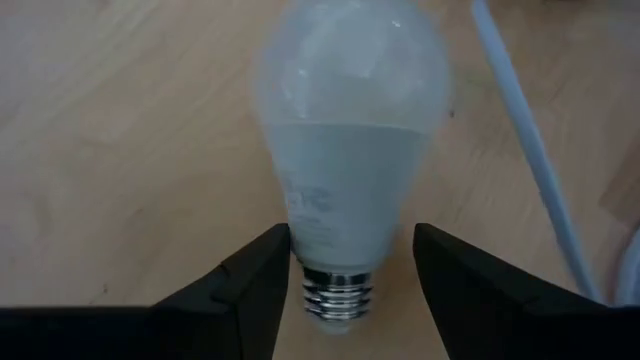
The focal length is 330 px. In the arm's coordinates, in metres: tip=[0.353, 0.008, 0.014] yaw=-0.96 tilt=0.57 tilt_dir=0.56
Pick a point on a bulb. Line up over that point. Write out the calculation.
Bulb: at (349, 150)
Where the gripper would land: (352, 239)
Gap right in the picture ~ -0.002 m
Gap up in the picture ~ 0.026 m
Picture right, in the arm's axes = (cos(yaw), sin(yaw)) = (cos(-0.96), sin(-0.96)) = (0.574, -0.819)
Picture up, in the arm's axes = (-sin(yaw), cos(yaw)) = (0.819, 0.574)
Move = gap right * picture right + gap up * picture up = -0.002 * (0.574, -0.819) + 0.026 * (0.819, 0.574) = (0.020, 0.017) m
New position = tip + move = (0.353, 0.008) + (0.020, 0.017) = (0.373, 0.025) m
Length of the move = sqrt(0.020**2 + 0.017**2) = 0.026 m
Lined up before moving (within 0.02 m)? 0.026 >= 0.02, so no
